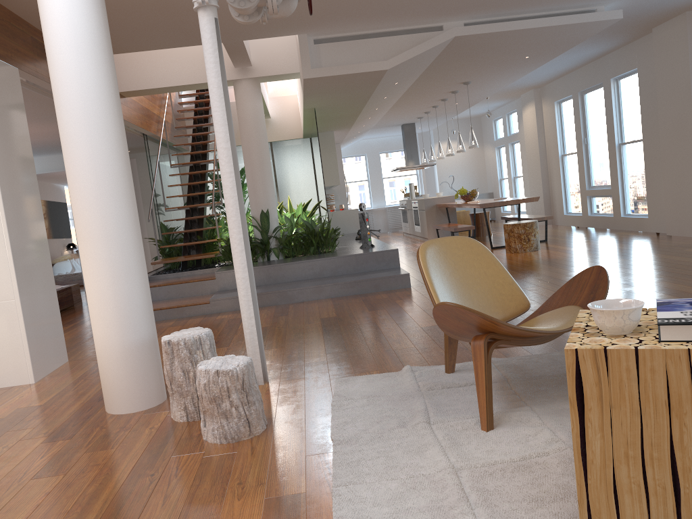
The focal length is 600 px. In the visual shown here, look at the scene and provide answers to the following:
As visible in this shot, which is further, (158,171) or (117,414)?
(158,171)

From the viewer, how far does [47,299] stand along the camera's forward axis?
4.51 meters

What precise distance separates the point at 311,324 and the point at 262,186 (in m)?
2.80

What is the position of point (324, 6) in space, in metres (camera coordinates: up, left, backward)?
(2.24, 0.19, -5.30)

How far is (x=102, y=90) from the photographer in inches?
122

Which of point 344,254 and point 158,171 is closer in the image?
point 344,254

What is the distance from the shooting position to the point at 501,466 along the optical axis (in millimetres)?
2063

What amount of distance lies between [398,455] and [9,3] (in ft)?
14.0

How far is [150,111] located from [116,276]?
6.07 m

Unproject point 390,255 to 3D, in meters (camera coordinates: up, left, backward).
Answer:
(0.04, -0.51, -6.86)

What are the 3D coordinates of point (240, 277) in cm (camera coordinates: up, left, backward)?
(-10, 59, -337)

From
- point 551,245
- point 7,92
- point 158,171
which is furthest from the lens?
point 158,171

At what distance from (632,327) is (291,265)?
5302 mm

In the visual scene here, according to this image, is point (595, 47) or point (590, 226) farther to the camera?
point (590, 226)

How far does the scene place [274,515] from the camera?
1953 mm

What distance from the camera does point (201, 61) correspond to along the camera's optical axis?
711cm

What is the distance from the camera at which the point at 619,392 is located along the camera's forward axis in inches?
62.2

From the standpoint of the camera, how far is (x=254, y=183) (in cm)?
731

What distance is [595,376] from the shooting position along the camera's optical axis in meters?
1.60

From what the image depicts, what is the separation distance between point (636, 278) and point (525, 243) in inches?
111

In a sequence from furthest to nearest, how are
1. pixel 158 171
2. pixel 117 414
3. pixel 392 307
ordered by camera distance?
pixel 158 171 > pixel 392 307 > pixel 117 414

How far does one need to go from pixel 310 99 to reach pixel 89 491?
5.81m

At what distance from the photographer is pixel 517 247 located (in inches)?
318
